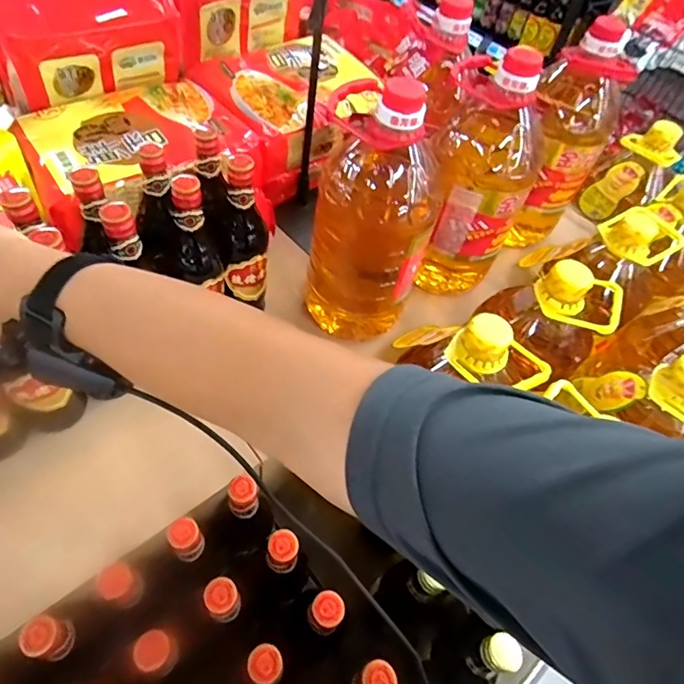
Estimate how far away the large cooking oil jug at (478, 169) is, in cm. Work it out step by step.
Edge pixels: (486, 56), (456, 294)
Physical size: about 33.5 cm
Size in the image = sqrt((486 - 456)^2 + (294 - 56)^2) = 240 px
Focal length: about 480 px
Depth = focal length * physical size / size in the image = 480 * 33.5 / 240 = 67.0 cm
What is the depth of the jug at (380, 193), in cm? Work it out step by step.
Edge pixels: (393, 76), (361, 341)
Physical size: about 33.2 cm
Size in the image = sqrt((393 - 361)^2 + (341 - 76)^2) = 267 px
Depth = focal length * physical size / size in the image = 480 * 33.2 / 267 = 59.7 cm
